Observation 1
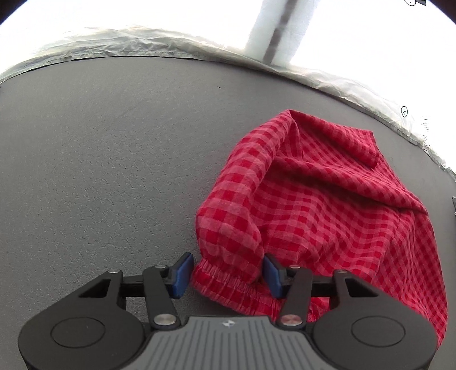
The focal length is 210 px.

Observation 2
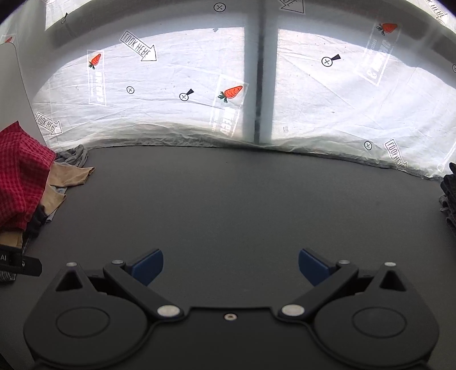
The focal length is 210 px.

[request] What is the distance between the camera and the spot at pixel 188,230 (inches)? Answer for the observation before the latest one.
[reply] 7.1 inches
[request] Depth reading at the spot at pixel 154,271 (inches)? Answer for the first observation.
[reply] 3.7 inches
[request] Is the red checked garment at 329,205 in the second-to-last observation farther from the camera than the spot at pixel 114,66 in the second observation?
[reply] no
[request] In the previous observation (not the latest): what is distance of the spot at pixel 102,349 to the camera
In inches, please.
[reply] 1.5 inches
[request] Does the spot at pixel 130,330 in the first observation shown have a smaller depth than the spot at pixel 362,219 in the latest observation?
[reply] yes
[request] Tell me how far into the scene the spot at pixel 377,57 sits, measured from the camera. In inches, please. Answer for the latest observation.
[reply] 14.6 inches
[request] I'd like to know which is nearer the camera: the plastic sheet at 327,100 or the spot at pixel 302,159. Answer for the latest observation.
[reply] the plastic sheet at 327,100
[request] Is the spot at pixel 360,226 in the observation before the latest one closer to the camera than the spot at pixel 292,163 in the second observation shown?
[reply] yes
